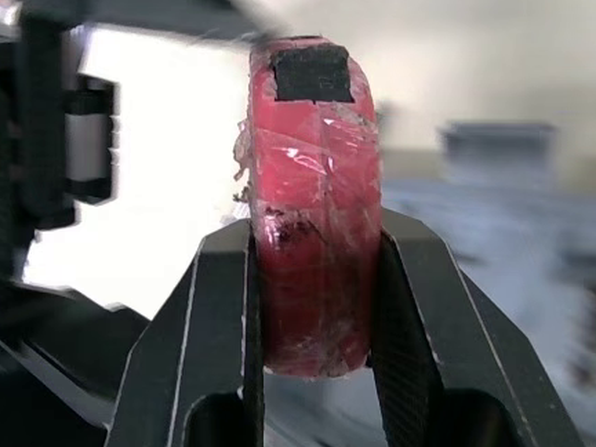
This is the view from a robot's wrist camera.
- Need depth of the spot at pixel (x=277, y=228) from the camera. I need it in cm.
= 7.4
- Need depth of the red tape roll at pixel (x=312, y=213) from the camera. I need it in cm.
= 7.4
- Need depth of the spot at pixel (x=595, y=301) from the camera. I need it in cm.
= 16.5
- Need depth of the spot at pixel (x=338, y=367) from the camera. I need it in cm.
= 8.2
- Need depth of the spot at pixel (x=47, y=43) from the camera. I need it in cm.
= 12.1
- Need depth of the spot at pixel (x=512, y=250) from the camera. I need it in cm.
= 18.3
